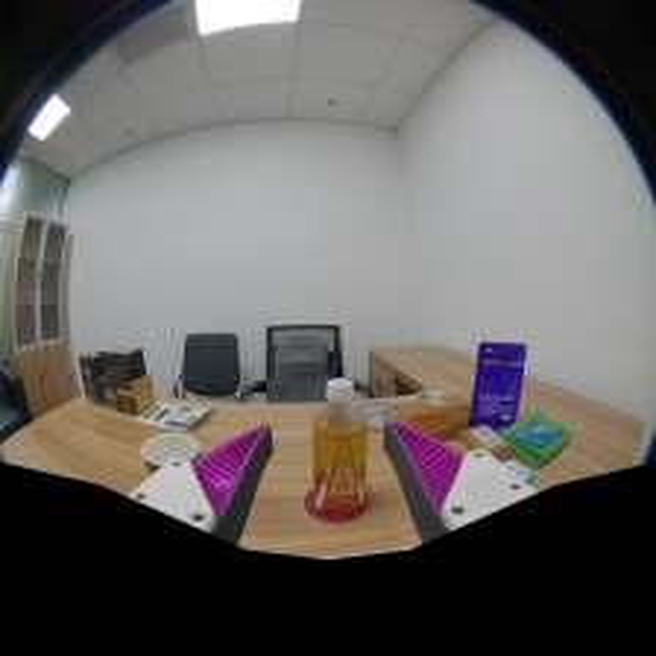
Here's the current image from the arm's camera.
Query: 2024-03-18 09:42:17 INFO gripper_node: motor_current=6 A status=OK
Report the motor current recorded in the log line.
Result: The recorded motor current is 6 A.
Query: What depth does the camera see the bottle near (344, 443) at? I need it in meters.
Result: about 0.240 m
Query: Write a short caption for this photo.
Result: Gripper facing a cluttered office desk
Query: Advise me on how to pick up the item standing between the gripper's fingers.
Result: Close the fingers gently around the middle of the bottle and lift it straight up, keeping it upright.
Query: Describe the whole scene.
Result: A gripper with two purple-and-black fingers reaches over a wooden desk in a plain, white-walled office. The desk holds a drink bottle, a bowl or cup, boxes, a purple pouch and a green cloth-like item. Dark chairs stand behind it, and a wooden cabinet is off to the left.
